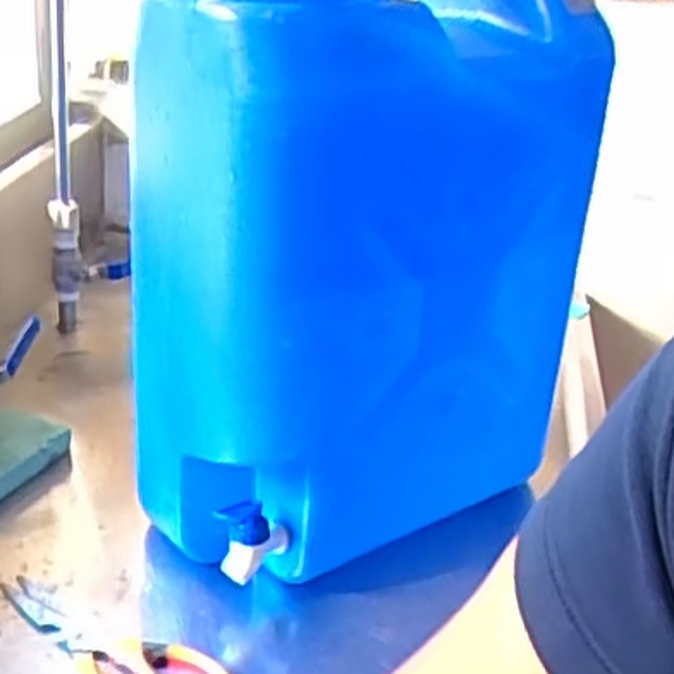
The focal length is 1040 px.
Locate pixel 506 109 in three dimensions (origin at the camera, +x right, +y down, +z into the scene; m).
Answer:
(0.109, -0.146, 0.675)

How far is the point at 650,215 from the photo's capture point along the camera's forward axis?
4.076 ft

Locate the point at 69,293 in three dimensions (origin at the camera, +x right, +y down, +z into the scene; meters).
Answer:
(-0.274, -0.045, 1.066)

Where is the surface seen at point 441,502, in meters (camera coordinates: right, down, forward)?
(0.079, 0.126, 0.784)

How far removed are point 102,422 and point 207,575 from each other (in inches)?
9.87

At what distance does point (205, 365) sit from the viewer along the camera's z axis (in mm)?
631

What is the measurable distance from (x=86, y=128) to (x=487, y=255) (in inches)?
28.32

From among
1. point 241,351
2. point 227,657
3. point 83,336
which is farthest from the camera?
point 83,336

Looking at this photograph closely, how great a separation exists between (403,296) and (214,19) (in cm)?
20.3

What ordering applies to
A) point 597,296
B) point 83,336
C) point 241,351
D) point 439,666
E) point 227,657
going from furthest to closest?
point 597,296 → point 83,336 → point 227,657 → point 241,351 → point 439,666

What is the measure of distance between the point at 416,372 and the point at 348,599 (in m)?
0.179

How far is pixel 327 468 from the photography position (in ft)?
2.241

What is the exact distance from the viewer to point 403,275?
0.654 m

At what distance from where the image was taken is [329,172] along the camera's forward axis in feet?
1.905

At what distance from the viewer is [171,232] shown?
25.22 inches

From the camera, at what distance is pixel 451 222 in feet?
2.183

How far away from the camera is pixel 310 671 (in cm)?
67.6

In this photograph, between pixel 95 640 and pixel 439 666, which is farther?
pixel 95 640

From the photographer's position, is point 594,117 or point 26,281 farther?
point 26,281

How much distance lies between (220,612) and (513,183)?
0.357 metres

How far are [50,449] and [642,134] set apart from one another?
4.710 ft

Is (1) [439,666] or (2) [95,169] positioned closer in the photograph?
(1) [439,666]

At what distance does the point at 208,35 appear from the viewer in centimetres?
56.9
